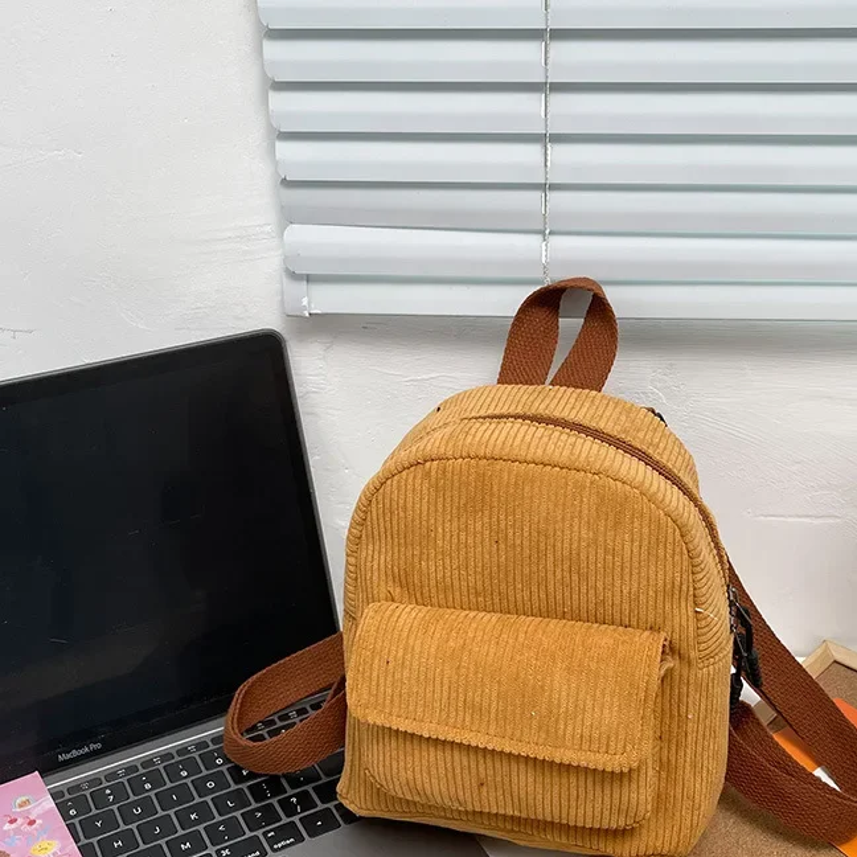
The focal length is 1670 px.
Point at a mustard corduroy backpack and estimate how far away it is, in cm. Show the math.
Pixel: (553, 634)
Endpoints: (368, 486), (849, 835)
Size in the image = √((849 − 368)² + (835 − 486)²) = 594 px
True size ≈ 24.9 cm
Distance from the camera = focal length × true size ÷ size in the image = 1670 × 24.9 ÷ 594 = 70.0 cm
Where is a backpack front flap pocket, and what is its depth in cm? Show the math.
Pixel: (508, 714)
Endpoints: (349, 685), (656, 741)
Size in the image = √((656 − 349)² + (741 − 685)²) = 312 px
True size ≈ 13.0 cm
Distance from the camera = focal length × true size ÷ size in the image = 1670 × 13.0 ÷ 312 = 69.6 cm
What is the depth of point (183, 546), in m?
0.779
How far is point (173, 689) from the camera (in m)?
0.798
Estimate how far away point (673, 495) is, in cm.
68.0
